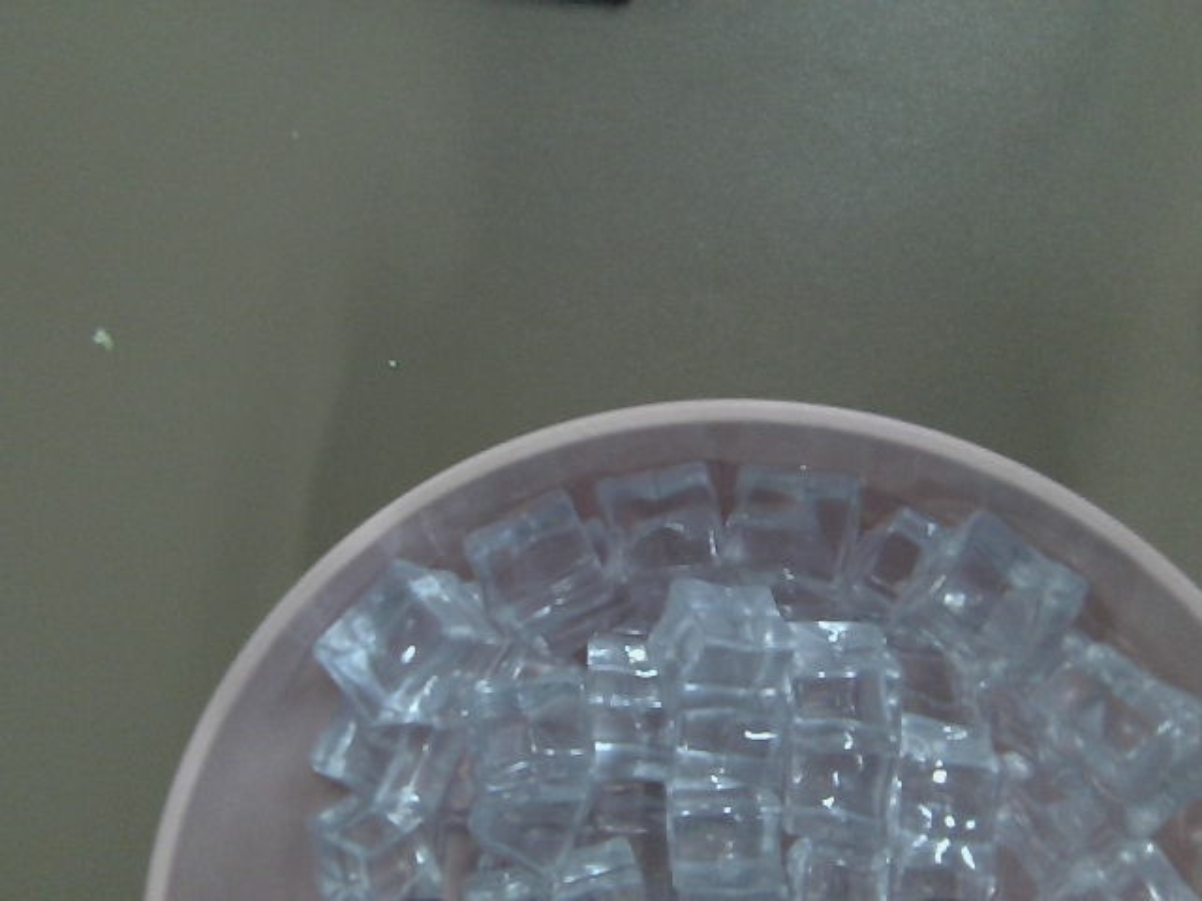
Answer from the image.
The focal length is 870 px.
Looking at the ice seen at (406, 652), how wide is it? 33 millimetres
